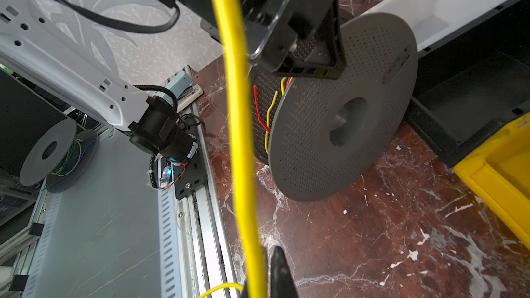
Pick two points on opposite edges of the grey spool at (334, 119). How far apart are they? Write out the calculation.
Actual size ≈ 18.8 cm
Edges: (275, 183), (413, 34)
Size in the image = √((413 - 275)² + (183 - 34)²) = 203 px
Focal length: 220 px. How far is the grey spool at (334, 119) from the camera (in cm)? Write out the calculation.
Depth = focal length × actual size / size in the image = 220 × 18.8 / 203 = 20.4 cm
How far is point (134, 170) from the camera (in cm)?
54.0
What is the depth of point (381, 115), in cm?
24.8
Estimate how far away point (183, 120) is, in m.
0.538
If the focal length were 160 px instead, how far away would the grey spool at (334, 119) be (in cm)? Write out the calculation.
Depth = focal length × actual size / size in the image = 160 × 18.8 / 203 = 14.8 cm
